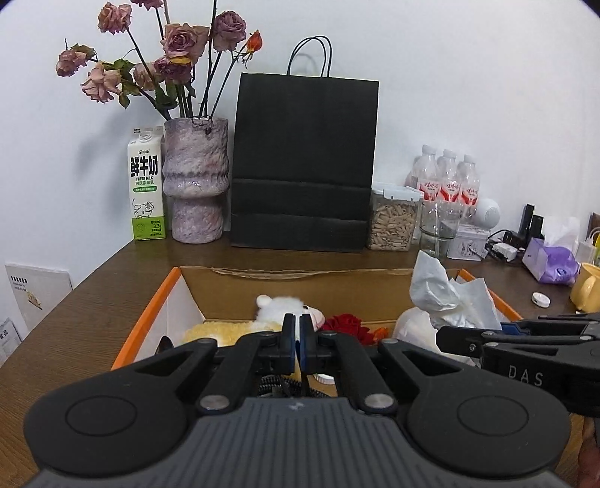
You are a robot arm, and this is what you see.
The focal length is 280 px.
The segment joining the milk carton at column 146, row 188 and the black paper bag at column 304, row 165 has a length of 31 centimetres.
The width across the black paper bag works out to 25 centimetres.
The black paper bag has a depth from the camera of 48 centimetres.
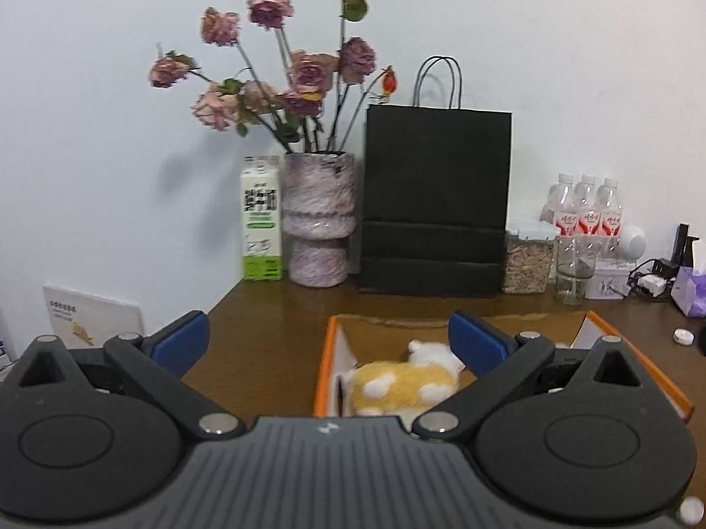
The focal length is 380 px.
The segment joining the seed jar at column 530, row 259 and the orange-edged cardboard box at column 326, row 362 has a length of 48 centimetres.
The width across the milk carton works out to 7 centimetres.
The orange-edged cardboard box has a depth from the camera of 32 centimetres.
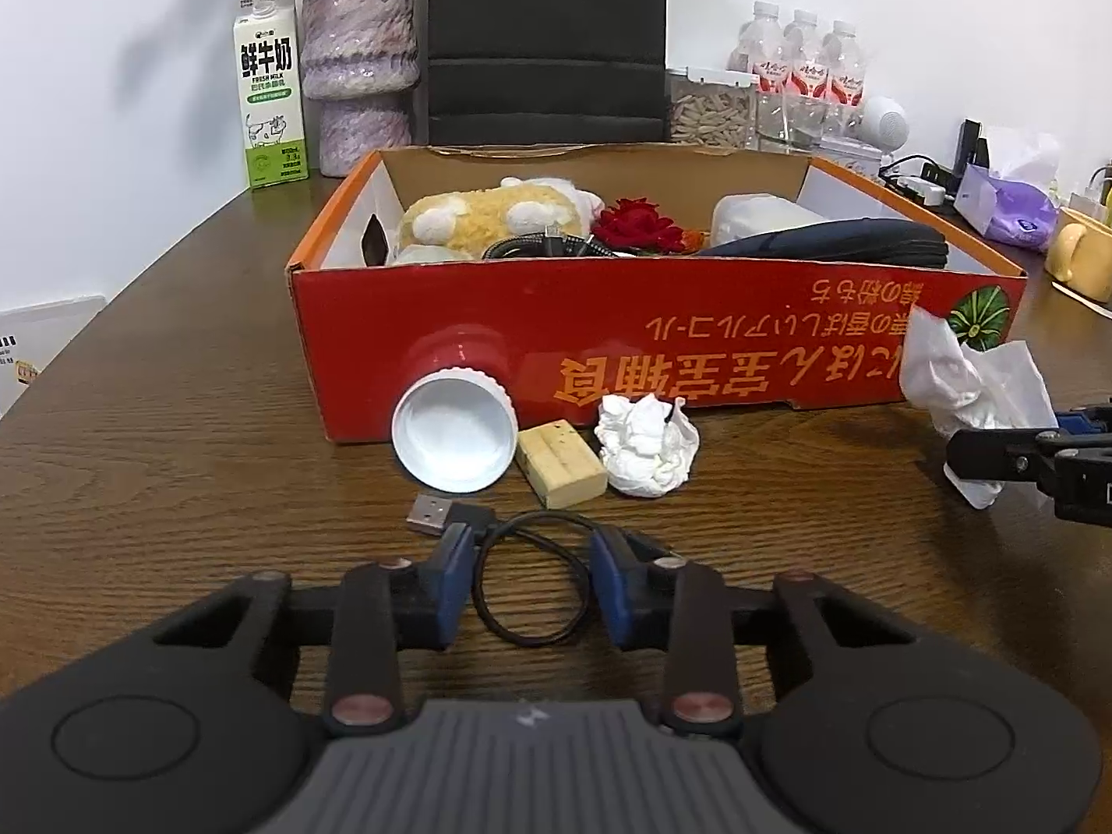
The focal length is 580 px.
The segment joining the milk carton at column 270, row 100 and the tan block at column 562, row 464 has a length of 59 centimetres.
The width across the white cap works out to 4 centimetres.
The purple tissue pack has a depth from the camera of 51 centimetres.
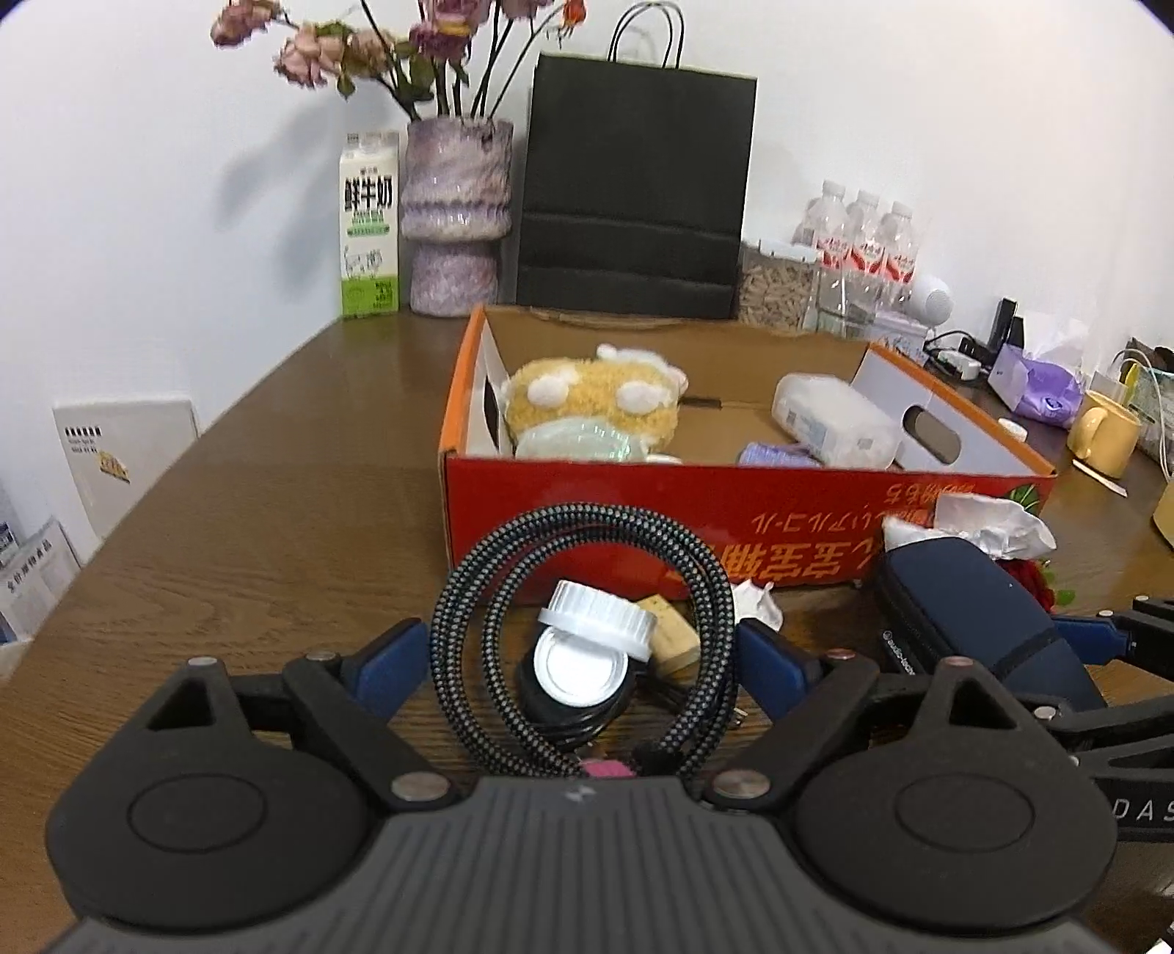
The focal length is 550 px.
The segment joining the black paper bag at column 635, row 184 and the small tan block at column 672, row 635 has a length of 53 centimetres.
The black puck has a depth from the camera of 17 centimetres.
